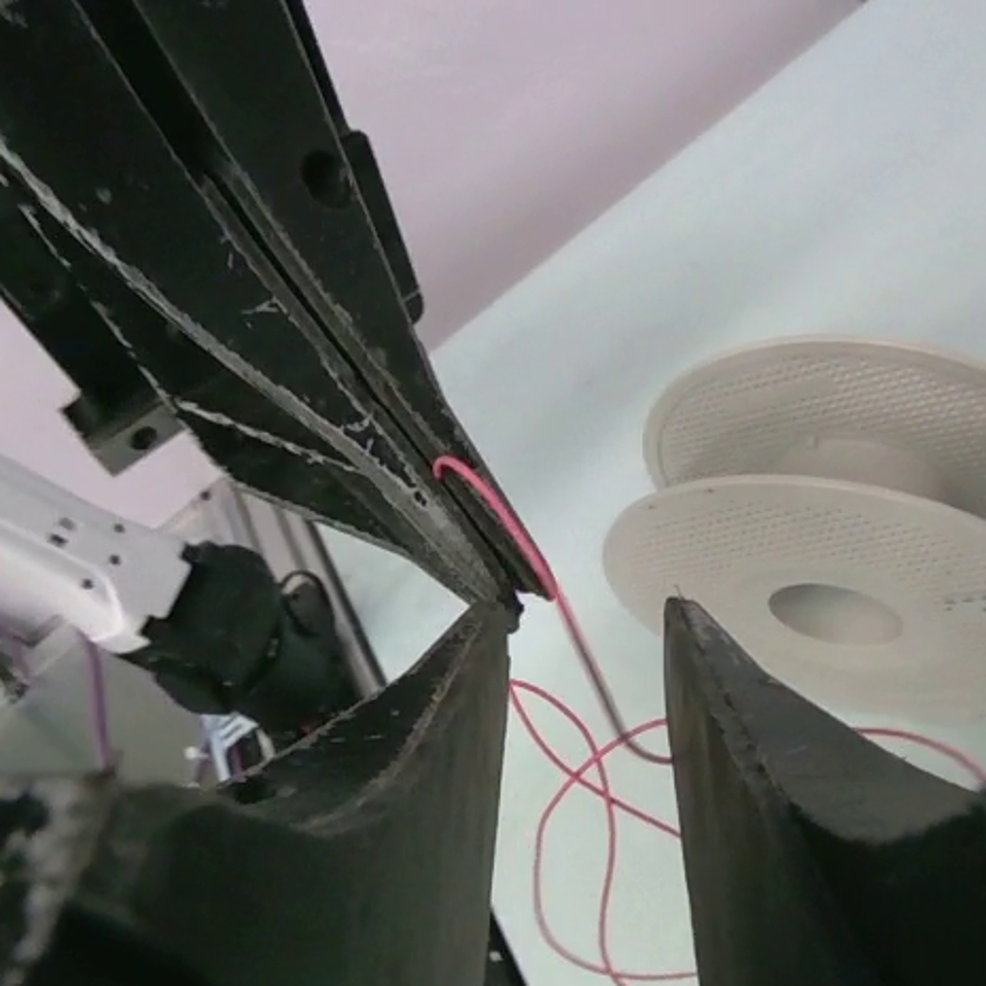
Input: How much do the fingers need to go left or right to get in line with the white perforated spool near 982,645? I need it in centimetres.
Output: Estimate: 15.3 centimetres right.
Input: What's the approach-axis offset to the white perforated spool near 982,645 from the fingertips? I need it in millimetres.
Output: The white perforated spool near 982,645 is 102 millimetres ahead.
